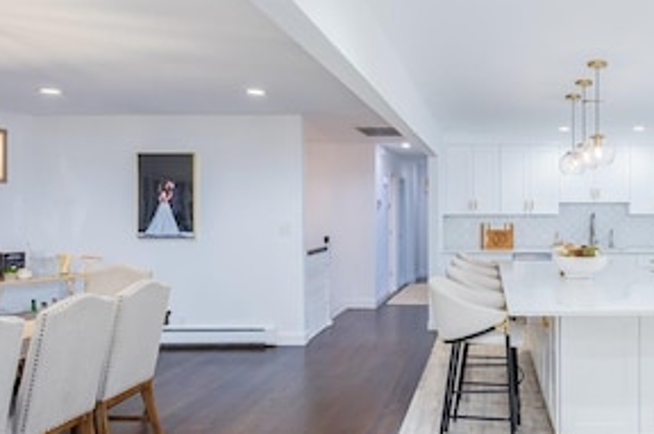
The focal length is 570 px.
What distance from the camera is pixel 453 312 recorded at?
3.13 m

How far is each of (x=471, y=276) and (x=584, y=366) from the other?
154cm

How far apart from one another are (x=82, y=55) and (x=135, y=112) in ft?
7.71

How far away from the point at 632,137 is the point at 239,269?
4.81 metres

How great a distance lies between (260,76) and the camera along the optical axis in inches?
173

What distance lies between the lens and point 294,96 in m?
5.12

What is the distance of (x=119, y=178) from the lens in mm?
6684

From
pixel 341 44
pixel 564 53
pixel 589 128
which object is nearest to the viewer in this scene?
pixel 341 44

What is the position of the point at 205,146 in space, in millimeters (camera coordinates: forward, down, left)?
(6448, -722, 1110)

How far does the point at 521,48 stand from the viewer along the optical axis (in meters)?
3.33

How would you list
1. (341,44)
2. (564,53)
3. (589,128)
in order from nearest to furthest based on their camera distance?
(341,44)
(564,53)
(589,128)

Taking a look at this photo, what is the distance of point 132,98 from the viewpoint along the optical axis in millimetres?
5592

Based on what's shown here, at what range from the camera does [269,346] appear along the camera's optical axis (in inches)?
247

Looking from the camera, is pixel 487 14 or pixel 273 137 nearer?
pixel 487 14

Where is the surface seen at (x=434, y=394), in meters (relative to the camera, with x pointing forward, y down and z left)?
(4.31, 1.35, -0.85)

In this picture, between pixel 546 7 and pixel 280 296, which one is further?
pixel 280 296

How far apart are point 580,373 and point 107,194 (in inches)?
206

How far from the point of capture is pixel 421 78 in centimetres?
427

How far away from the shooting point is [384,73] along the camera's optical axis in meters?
3.31

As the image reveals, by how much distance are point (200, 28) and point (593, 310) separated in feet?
8.29

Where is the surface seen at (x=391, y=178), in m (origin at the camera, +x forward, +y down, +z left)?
(9.54, -0.64, -1.16)

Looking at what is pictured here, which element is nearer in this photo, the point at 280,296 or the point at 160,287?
the point at 160,287

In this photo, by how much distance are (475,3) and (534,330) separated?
2.68 metres
